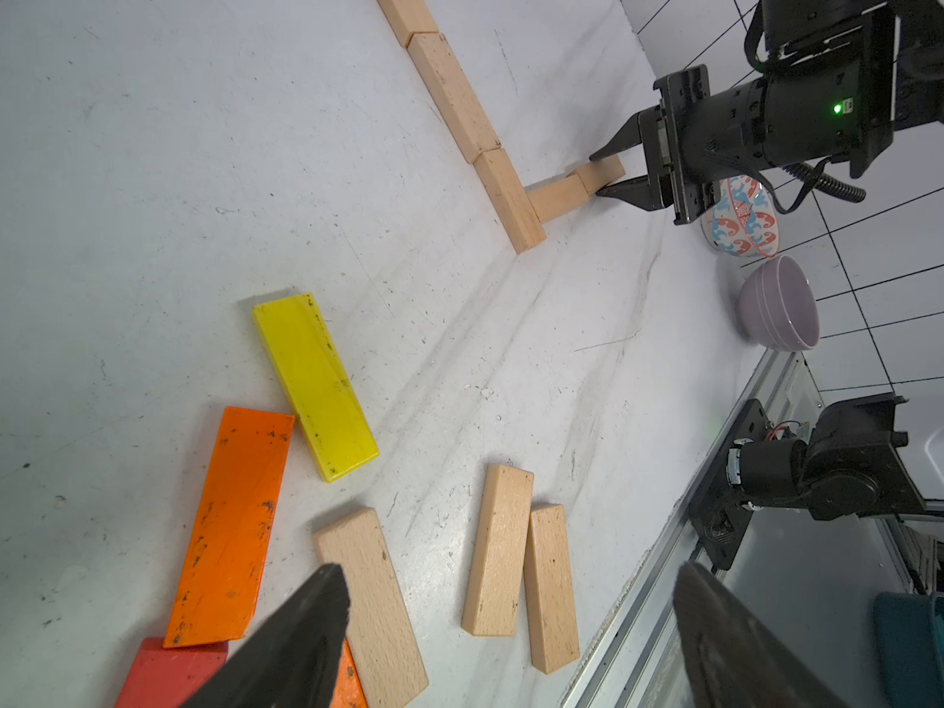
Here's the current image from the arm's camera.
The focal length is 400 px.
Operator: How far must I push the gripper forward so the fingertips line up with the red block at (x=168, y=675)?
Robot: 0.021 meters
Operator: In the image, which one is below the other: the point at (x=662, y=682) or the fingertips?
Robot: the point at (x=662, y=682)
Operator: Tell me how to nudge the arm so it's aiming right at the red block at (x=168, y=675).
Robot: left 0.126 meters, down 0.081 meters
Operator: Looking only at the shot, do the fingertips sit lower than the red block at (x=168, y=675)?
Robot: no
